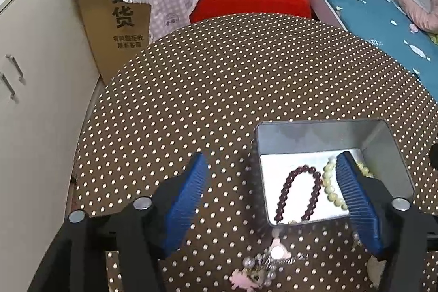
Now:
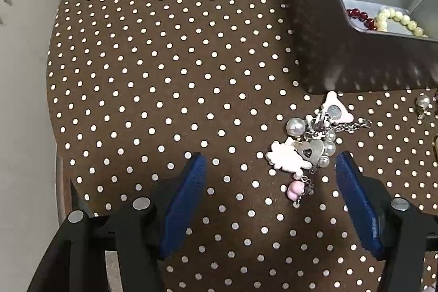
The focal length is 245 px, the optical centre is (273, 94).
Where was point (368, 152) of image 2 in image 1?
[303, 275]
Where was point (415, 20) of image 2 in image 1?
[365, 159]
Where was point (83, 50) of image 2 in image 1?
[104, 194]
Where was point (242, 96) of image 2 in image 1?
[215, 241]
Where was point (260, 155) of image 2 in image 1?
[225, 277]
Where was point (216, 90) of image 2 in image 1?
[198, 236]
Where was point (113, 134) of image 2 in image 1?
hidden
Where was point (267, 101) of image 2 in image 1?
[231, 244]
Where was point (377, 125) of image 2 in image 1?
[313, 257]
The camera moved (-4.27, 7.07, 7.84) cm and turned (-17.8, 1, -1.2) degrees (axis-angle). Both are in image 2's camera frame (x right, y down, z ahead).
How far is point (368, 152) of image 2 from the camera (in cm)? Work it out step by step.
Same point in image 1: (303, 275)
Lens distortion: too large to triangulate
Depth by eye ≈ 15.6 cm
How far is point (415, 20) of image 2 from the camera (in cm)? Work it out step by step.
Same point in image 1: (365, 159)
Lens distortion: too large to triangulate
Depth by eye ≈ 22.0 cm
